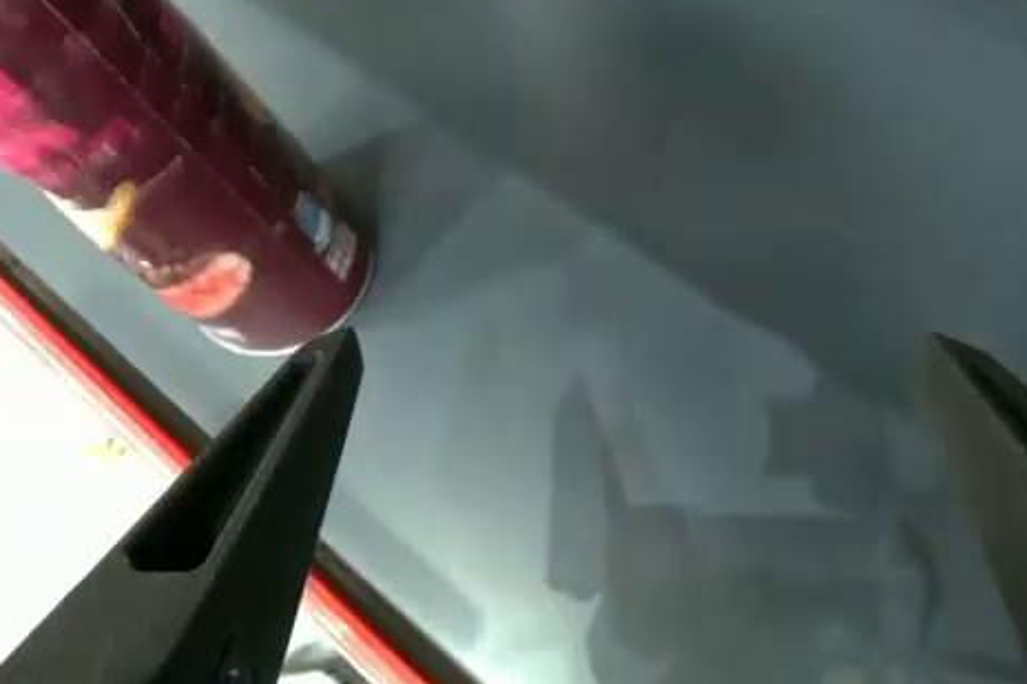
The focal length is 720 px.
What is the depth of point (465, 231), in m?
0.268
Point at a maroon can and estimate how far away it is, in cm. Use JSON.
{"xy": [56, 69], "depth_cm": 14.0}
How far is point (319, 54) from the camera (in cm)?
30.7
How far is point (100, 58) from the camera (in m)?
0.146
